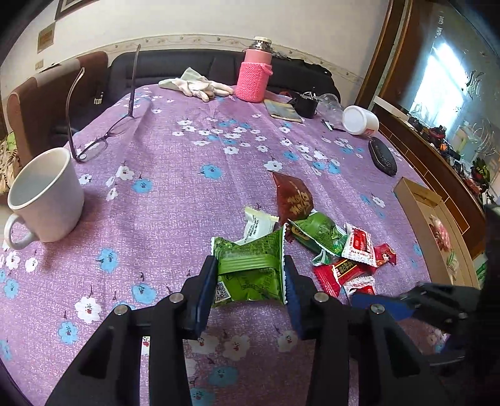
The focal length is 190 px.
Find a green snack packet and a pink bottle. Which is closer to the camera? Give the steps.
Green snack packet: pixel (250, 269), depth: about 10.6 cm
Pink bottle: pixel (256, 71), depth: about 38.6 cm
Compare the depths: 10.6 < 38.6
Closer: green snack packet
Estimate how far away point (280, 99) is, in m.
0.495
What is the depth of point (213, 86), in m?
0.406
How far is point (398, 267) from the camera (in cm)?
18.6
